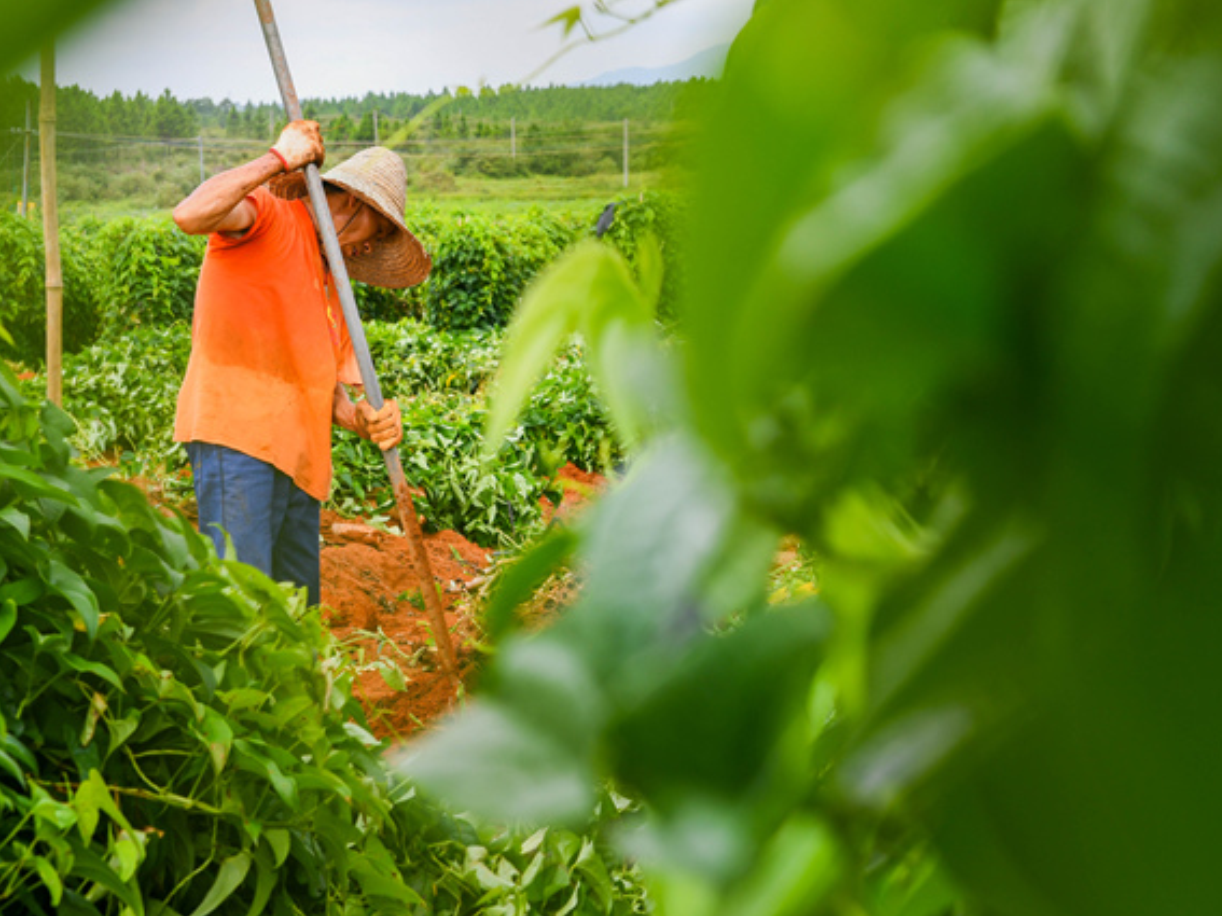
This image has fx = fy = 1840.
What's the biggest dimension of the straw hat? A rough figure will do. Reply in plain English. About 0.4 m, I think.
how far between the digging tool at pixel [356, 339] and the straw hat at pixel [393, 210]
A rough figure will do. Reply in plain English. About 0.4 m.
